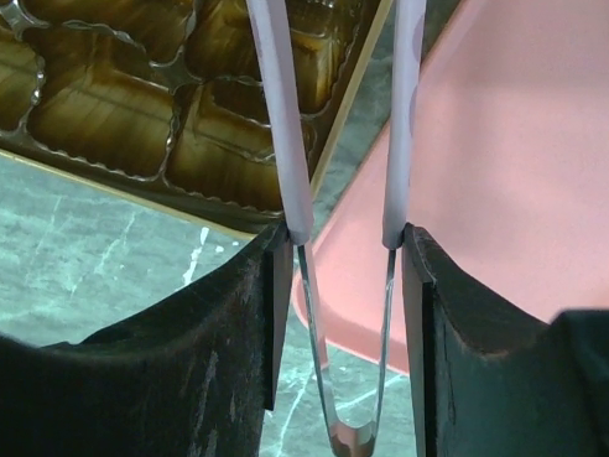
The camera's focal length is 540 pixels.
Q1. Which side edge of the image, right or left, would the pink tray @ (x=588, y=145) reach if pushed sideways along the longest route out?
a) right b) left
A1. b

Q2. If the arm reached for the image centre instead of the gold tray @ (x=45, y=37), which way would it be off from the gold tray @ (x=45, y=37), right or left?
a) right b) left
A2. a

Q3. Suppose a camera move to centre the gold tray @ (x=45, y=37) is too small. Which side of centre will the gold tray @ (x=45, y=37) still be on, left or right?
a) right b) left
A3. b

